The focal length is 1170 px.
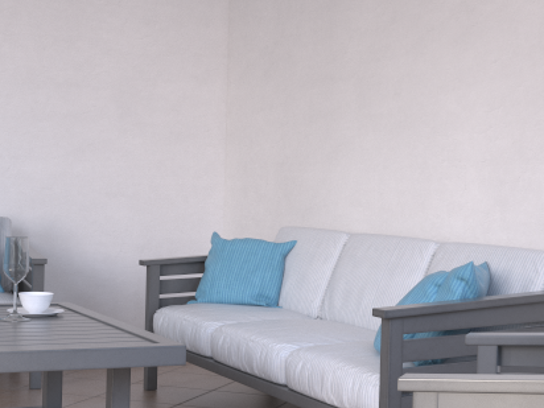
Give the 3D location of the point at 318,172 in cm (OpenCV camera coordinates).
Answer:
(22, -15, 561)

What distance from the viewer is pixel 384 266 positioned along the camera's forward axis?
4575 millimetres

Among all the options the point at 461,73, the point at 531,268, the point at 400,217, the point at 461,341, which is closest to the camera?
the point at 461,341

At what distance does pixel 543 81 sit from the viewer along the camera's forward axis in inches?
162

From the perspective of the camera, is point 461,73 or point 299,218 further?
point 299,218

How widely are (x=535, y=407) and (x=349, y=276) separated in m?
2.64

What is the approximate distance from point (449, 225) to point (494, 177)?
339 millimetres

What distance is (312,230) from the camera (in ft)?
17.2

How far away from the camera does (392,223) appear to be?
5000 mm

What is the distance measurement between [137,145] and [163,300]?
1.28 meters

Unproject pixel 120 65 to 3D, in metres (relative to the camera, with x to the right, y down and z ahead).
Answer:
(-0.82, -0.75, 6.34)

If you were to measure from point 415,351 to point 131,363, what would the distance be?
0.84m

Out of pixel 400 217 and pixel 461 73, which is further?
pixel 400 217

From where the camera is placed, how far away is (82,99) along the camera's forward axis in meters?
6.26

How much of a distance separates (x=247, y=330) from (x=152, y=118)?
2.27m

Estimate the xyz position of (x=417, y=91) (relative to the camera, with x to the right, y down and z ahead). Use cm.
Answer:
(60, -46, 484)

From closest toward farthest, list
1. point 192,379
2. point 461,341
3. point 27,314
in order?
1. point 461,341
2. point 27,314
3. point 192,379

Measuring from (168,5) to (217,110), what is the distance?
25.2 inches

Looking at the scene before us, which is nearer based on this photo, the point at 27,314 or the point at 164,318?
the point at 27,314

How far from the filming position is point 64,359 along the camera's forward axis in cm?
329

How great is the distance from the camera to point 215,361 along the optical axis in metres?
4.69

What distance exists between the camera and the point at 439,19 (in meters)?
4.71
